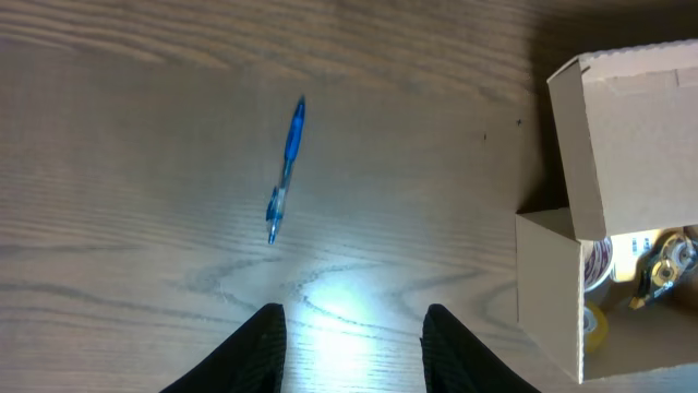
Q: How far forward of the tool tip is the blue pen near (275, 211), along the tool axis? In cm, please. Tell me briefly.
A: 24.0 centimetres ahead.
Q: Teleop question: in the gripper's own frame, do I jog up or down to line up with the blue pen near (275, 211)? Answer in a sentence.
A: It's down.
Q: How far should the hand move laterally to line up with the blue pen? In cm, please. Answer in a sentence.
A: It comes to 7.5 centimetres left.
